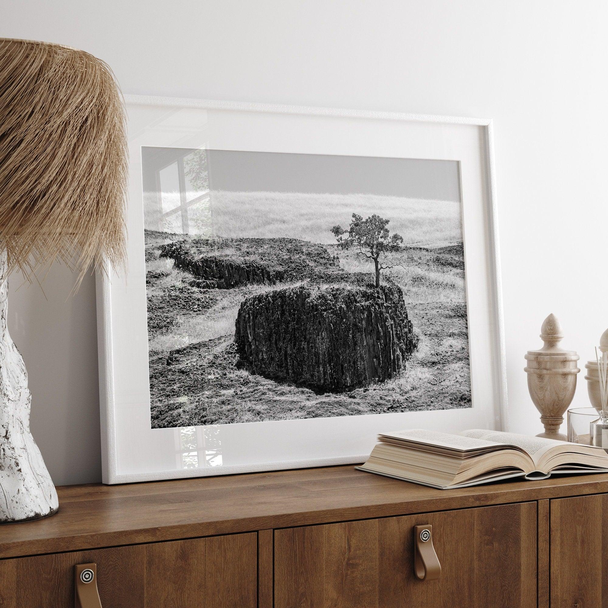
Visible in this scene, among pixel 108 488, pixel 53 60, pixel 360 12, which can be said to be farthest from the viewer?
pixel 360 12

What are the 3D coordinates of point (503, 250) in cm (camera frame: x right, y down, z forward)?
(51, -14, 158)

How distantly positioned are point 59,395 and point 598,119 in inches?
59.9

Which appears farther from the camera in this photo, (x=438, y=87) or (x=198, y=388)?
(x=438, y=87)

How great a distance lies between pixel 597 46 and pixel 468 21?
392 mm

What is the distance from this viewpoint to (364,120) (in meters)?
1.45

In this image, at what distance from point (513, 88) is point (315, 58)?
540 mm

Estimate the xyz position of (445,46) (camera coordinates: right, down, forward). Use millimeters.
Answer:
(351, -641, 1544)

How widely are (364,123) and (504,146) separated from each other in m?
0.40

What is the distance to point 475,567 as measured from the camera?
1093 millimetres

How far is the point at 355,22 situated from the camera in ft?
4.82

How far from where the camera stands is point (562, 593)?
115 centimetres

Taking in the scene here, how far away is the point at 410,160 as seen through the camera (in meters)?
1.50

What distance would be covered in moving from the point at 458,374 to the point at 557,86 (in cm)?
82

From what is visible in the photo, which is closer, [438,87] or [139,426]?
[139,426]

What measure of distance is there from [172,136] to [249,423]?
629 mm

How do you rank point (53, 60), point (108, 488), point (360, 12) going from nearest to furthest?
1. point (53, 60)
2. point (108, 488)
3. point (360, 12)

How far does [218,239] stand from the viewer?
134 centimetres

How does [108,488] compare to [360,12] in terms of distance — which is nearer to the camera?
[108,488]

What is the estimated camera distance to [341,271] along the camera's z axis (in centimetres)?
143

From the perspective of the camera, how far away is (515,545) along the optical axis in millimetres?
1119

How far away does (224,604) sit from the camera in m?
0.96

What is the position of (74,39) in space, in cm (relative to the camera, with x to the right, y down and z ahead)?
(-47, -54, 127)
